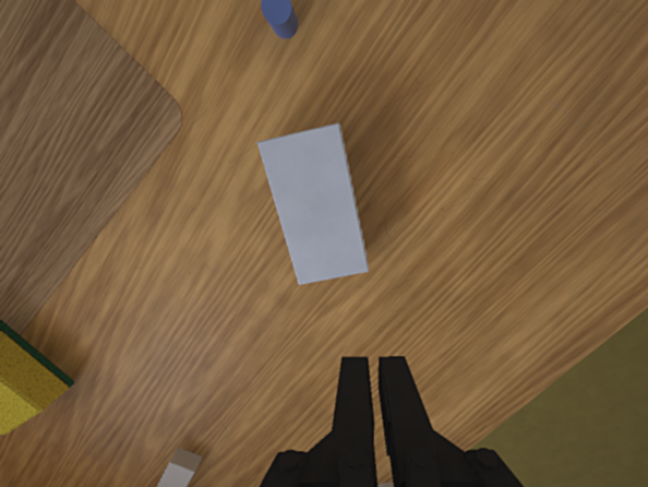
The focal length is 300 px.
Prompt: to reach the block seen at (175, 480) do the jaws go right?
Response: No

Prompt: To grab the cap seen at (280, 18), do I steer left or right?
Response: Left, that's it.

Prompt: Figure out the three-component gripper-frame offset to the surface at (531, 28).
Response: It needs 4.3 inches to the right, 6.1 inches up and 5.5 inches forward.

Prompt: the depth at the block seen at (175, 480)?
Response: Estimated at 12.6 inches.

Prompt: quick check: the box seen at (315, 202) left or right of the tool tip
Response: left

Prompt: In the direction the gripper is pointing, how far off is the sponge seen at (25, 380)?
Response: The sponge seen at (25, 380): 4.9 inches.

